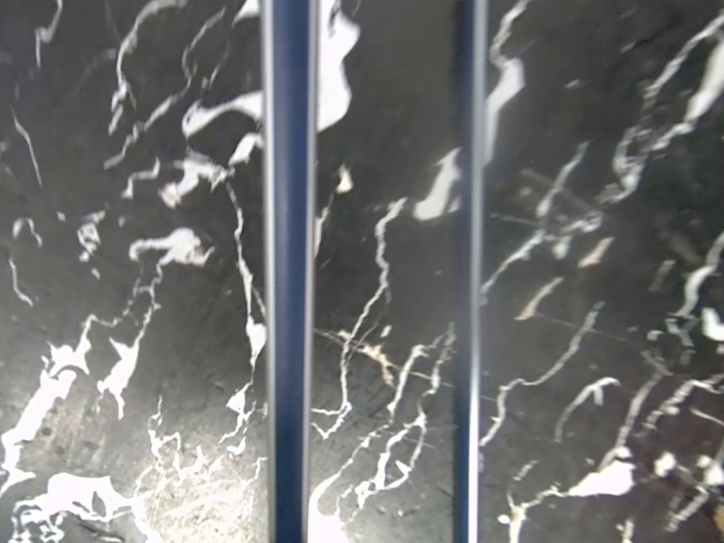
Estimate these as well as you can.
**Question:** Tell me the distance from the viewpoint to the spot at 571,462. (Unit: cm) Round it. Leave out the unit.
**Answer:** 17

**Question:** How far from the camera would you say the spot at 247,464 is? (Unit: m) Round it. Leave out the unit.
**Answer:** 0.14

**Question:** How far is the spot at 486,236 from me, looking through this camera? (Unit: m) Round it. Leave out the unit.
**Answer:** 0.16

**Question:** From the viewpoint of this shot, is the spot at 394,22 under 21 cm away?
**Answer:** yep

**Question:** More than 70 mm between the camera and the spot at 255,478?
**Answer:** yep

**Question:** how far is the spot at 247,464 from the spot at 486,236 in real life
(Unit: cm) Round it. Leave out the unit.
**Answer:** 10

